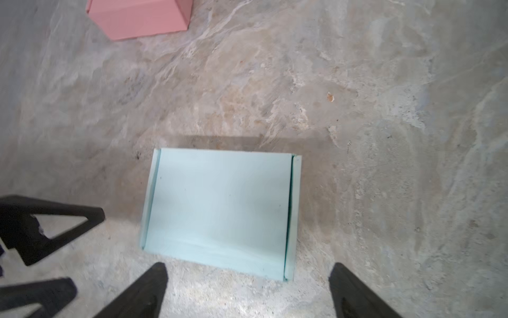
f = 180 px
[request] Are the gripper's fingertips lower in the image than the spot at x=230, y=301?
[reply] No.
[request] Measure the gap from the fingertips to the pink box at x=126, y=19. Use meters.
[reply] Approximately 0.363 meters.
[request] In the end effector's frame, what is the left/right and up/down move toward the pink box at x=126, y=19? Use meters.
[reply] Left by 0.174 meters, up by 0.158 meters.
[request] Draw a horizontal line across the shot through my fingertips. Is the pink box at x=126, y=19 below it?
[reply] No.
